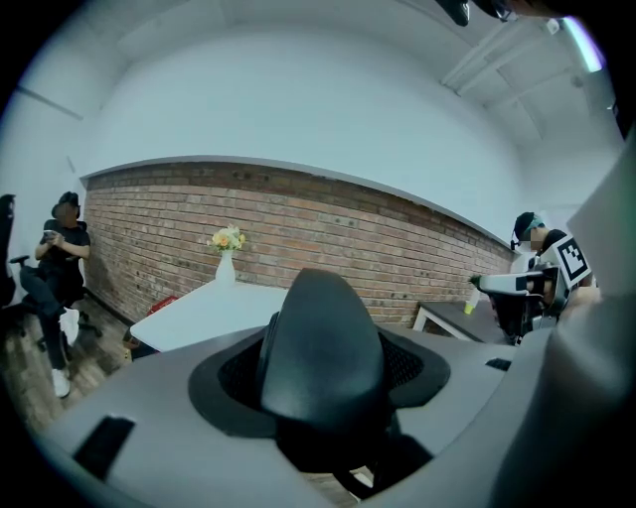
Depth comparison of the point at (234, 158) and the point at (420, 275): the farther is the point at (420, 275).
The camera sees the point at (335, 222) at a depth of thirty-three inches.
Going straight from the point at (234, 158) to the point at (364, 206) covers thirty inches.
